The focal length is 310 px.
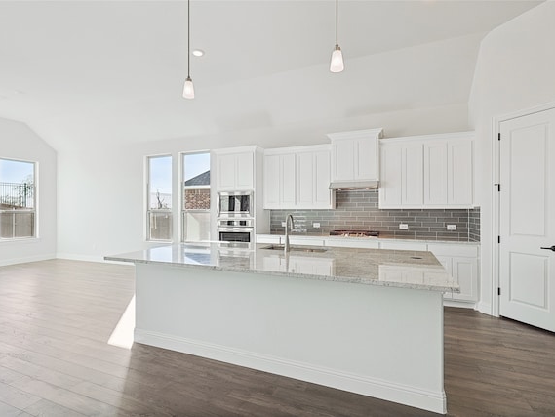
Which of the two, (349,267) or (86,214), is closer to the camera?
(349,267)

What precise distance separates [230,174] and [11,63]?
359 cm

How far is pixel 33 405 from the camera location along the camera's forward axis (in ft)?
7.00

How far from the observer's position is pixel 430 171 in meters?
4.66

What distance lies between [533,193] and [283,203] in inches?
136

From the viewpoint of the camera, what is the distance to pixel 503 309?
3897 mm

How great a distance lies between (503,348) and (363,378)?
1752mm

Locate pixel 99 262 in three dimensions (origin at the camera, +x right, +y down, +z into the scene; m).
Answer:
(-4.54, 1.36, 7.92)

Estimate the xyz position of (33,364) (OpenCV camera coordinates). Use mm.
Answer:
(-2128, 1361, 2709)

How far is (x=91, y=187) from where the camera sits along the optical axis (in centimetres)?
813

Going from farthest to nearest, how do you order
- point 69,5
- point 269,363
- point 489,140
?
1. point 489,140
2. point 69,5
3. point 269,363

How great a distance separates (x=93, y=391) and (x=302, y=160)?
425 centimetres

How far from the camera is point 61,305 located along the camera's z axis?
441 centimetres

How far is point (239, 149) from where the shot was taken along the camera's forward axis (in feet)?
18.5

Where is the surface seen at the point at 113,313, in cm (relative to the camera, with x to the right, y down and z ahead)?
(-213, 137, 406)

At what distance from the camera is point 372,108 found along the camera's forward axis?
207 inches

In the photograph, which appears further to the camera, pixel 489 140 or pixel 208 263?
pixel 489 140

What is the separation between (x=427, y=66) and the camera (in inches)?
172

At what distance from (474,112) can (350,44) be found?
6.62 ft

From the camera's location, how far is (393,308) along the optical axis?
2.23 metres

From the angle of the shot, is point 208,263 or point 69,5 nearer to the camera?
point 208,263

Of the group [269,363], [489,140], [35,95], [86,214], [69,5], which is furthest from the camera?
[86,214]

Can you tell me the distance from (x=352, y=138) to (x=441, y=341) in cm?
353
